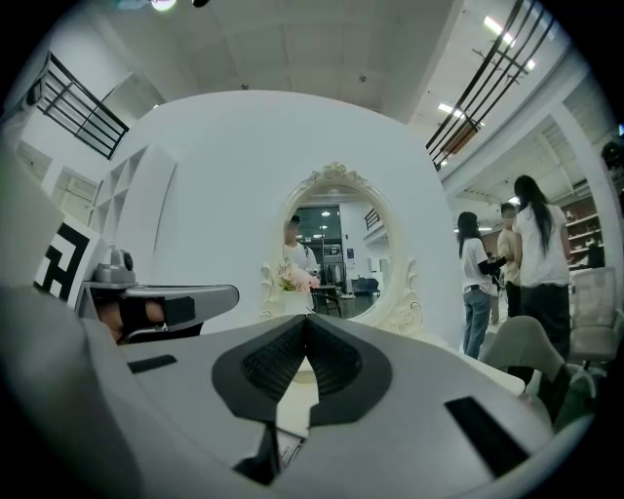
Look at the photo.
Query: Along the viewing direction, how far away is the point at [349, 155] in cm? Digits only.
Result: 64.6
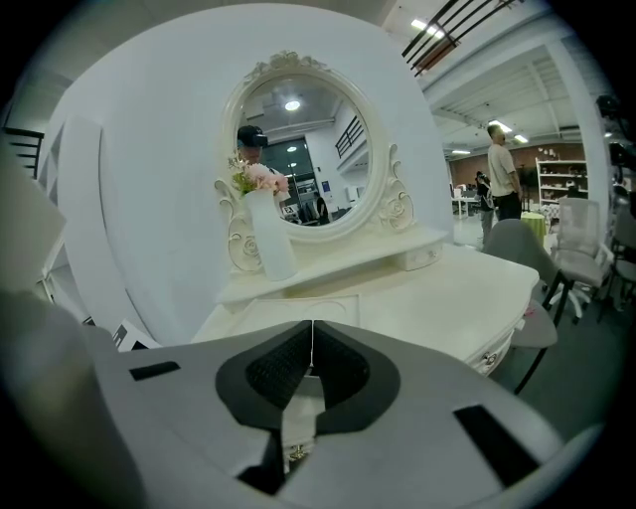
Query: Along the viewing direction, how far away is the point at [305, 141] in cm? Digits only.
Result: 465.2
